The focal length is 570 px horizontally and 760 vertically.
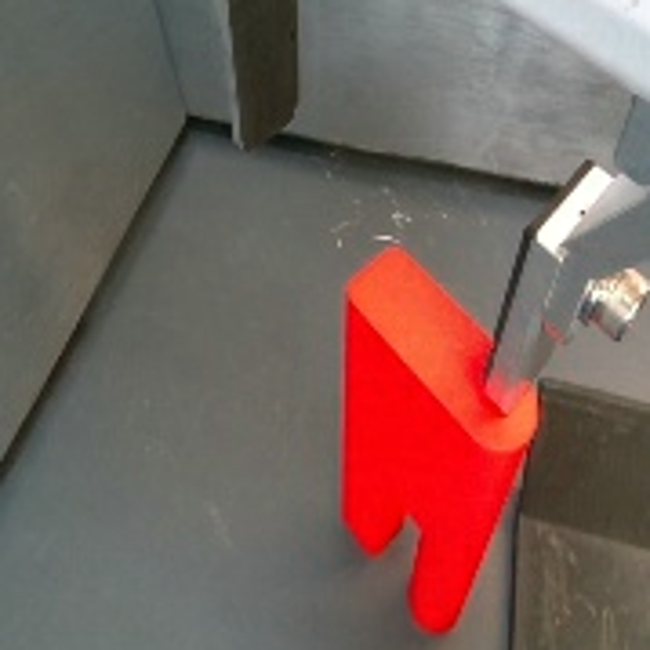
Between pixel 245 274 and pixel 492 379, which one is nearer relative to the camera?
pixel 492 379

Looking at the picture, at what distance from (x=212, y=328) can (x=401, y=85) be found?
14.7 centimetres

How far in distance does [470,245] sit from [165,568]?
0.622 feet

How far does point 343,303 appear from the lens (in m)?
0.281

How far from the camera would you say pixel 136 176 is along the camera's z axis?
31.0cm

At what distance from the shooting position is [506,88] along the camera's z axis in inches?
12.03

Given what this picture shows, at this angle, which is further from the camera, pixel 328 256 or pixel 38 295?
pixel 328 256

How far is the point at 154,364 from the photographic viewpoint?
265 millimetres

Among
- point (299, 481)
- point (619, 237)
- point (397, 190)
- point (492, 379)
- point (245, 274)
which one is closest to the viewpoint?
point (619, 237)

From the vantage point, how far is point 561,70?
298 mm

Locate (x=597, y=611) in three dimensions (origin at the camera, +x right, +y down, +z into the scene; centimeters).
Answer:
(9.7, 7.7, 19.7)

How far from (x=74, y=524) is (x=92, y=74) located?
0.578ft

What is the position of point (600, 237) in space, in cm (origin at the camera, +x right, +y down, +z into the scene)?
(4.8, -1.1, 9.7)

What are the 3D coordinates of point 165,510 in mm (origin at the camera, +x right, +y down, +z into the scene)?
(-64, 56, 229)

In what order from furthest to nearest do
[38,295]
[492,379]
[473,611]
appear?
[38,295]
[473,611]
[492,379]

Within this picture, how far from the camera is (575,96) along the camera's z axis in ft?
0.977

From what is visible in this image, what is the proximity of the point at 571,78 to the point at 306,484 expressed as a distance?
0.693 feet

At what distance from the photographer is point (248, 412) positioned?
25.1 cm

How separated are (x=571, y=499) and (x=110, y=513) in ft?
0.593

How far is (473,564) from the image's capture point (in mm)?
164

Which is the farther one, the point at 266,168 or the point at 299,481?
the point at 266,168

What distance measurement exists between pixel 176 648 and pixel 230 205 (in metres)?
0.179

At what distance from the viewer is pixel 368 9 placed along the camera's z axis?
1.043ft
